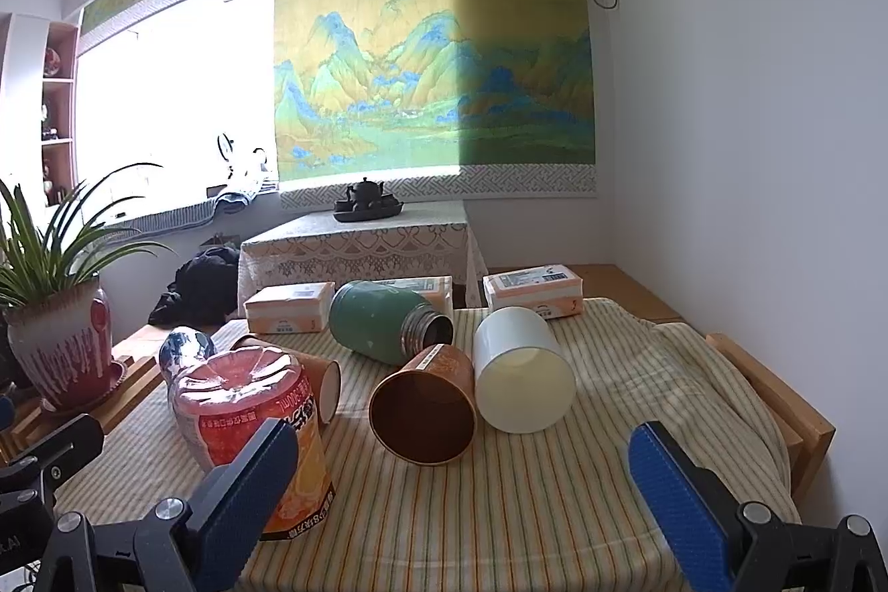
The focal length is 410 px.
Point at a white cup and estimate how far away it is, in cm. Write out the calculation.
Position in the image: (520, 377)
Opposite edges: (474, 371), (570, 363)
Span in pixels = sqrt((570 - 474)^2 + (371 - 363)^2) = 96 px
Real span: about 7.0 cm
Distance from the camera = focal length * real span / span in pixels = 410 * 7.0 / 96 = 29.9 cm
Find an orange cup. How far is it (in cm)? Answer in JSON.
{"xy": [423, 411], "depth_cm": 29.0}
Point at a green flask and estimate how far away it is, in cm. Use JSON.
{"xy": [379, 330], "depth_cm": 38.7}
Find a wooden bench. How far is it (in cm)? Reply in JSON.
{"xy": [789, 411], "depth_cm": 31.0}
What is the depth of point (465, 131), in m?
1.722
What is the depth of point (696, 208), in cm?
113.9
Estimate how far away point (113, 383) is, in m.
0.392
